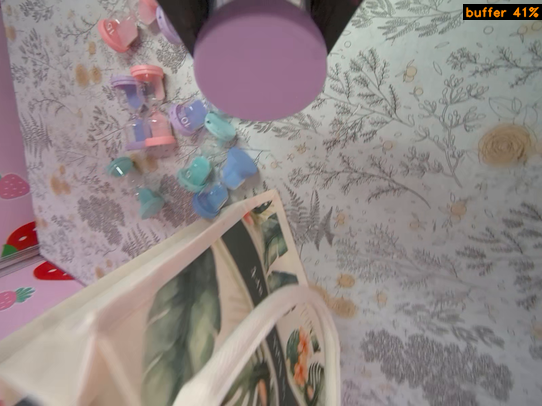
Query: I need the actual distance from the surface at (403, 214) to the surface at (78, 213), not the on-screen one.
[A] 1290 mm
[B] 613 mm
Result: [B]
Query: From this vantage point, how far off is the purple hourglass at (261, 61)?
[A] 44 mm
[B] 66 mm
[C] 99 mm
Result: [B]
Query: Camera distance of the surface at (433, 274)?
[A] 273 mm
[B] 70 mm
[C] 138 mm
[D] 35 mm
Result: [A]
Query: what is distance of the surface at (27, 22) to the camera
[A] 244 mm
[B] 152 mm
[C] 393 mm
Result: [C]
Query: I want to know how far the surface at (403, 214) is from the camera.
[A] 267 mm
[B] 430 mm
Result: [A]
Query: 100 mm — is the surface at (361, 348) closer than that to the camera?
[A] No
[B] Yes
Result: [A]
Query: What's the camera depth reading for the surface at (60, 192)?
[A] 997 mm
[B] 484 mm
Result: [B]
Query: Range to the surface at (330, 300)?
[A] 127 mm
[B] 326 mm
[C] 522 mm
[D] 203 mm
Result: [B]
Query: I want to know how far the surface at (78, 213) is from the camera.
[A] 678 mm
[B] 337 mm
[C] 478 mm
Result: [C]
